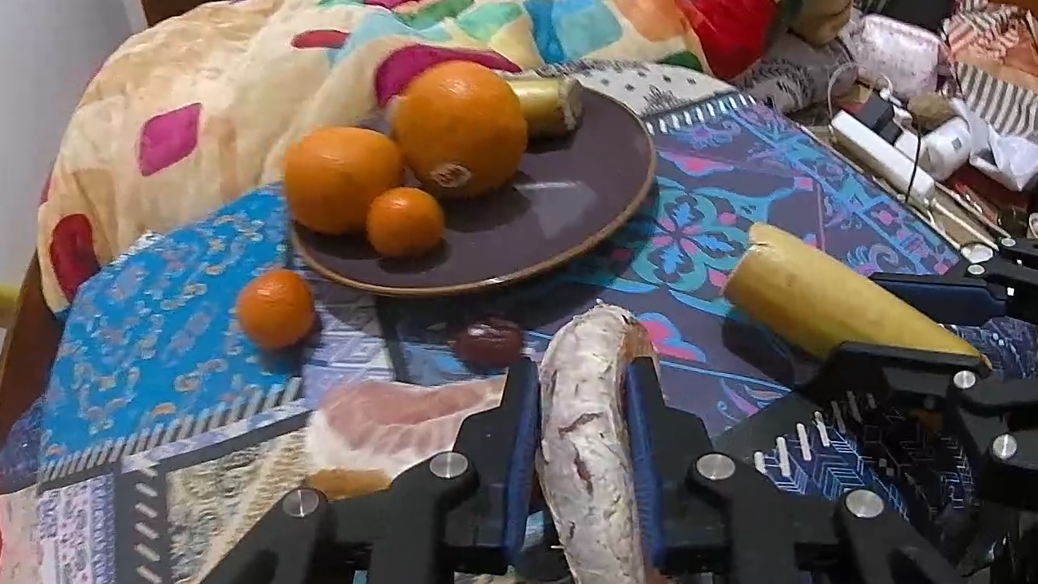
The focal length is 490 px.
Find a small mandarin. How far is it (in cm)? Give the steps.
Location: (405, 220)
Edge pixels: (405, 187), (405, 258)
Apparent size = 258 - 187 = 71 px
Physical size ≈ 3.0 cm
Depth = focal length × physical size / apparent size = 490 × 3.0 / 71 = 20.7 cm
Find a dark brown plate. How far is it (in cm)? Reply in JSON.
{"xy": [575, 204], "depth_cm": 23.4}
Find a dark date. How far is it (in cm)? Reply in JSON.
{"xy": [489, 343], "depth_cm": 17.7}
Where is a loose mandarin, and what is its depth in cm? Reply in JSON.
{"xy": [275, 297], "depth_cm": 17.0}
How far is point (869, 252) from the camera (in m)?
0.218
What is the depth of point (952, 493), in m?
0.125
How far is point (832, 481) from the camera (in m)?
0.136
